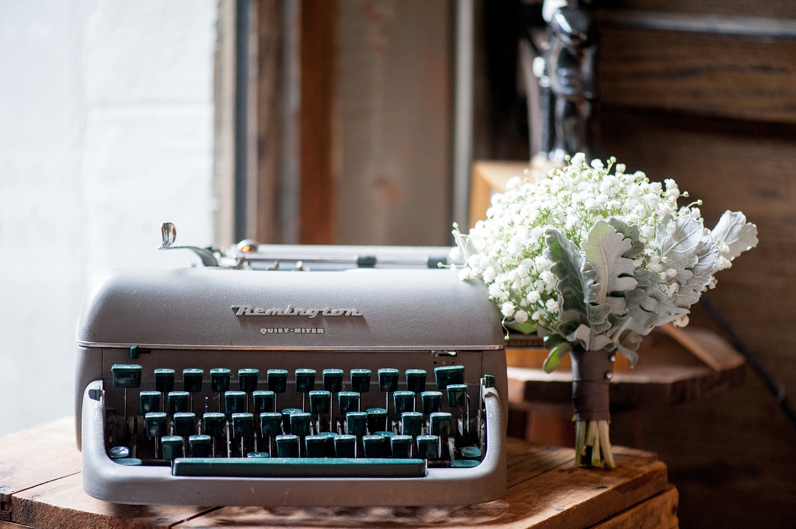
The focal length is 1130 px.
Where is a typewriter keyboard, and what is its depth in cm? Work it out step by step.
Pixel: (296, 419)
Endpoints: (105, 416), (484, 419)
Size in pixels = √((484 − 105)² + (419 − 416)²) = 379 px
True size ≈ 25.7 cm
Depth = focal length × true size ÷ size in pixels = 1130 × 25.7 ÷ 379 = 76.6 cm
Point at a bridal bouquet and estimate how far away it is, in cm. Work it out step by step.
Pixel: (595, 272)
Endpoints: (517, 329), (700, 200)
Size in pixels = √((700 − 517)² + (329 − 200)²) = 224 px
True size ≈ 15.7 cm
Depth = focal length × true size ÷ size in pixels = 1130 × 15.7 ÷ 224 = 79.2 cm
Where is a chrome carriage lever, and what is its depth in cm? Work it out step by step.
Pixel: (197, 250)
Endpoints: (160, 230), (217, 264)
Size in pixels = √((217 − 160)² + (264 − 230)²) = 66 px
True size ≈ 4.9 cm
Depth = focal length × true size ÷ size in pixels = 1130 × 4.9 ÷ 66 = 83.9 cm
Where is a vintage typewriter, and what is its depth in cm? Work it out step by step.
Pixel: (292, 380)
Endpoints: (79, 380), (505, 382)
Size in pixels = √((505 − 79)² + (382 − 380)²) = 426 px
True size ≈ 29.6 cm
Depth = focal length × true size ÷ size in pixels = 1130 × 29.6 ÷ 426 = 78.5 cm
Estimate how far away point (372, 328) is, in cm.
79.3
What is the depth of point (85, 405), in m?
0.766
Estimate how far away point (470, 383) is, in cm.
79.5
